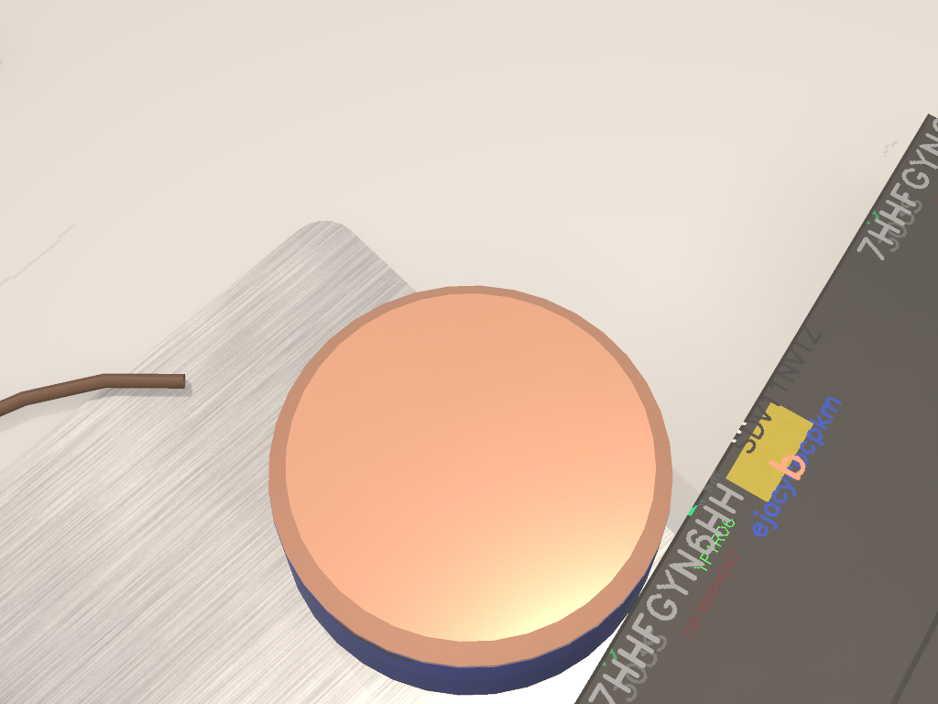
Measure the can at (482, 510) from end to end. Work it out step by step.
True size ≈ 8.7 cm
Edge pixels: (405, 296), (544, 680)
Size in pixels = √((544 − 405)² + (680 − 296)²) = 408 px
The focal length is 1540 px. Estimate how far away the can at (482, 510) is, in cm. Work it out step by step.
Depth = focal length × true size ÷ size in pixels = 1540 × 8.7 ÷ 408 = 32.8 cm
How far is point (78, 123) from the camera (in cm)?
39.6
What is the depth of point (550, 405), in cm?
32.4
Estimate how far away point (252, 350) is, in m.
0.368
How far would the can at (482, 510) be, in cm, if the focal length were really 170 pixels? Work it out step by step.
Depth = focal length × true size ÷ size in pixels = 170 × 8.7 ÷ 408 = 3.6 cm
